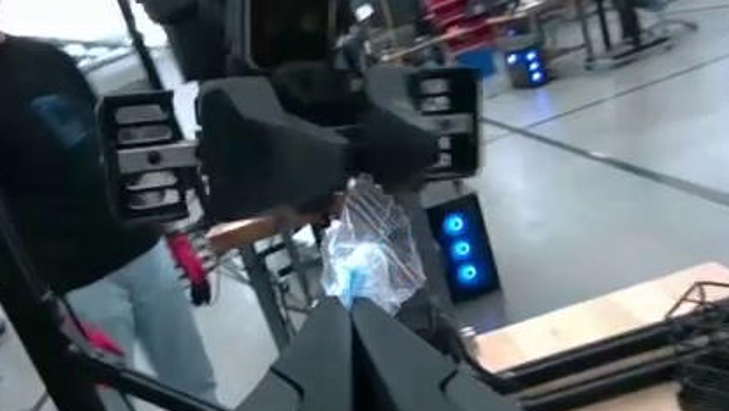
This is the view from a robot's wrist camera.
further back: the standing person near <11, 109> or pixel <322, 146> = the standing person near <11, 109>
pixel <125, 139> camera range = 0.8 ft
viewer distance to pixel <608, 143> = 13.1 ft
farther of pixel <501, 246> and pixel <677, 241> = pixel <501, 246>
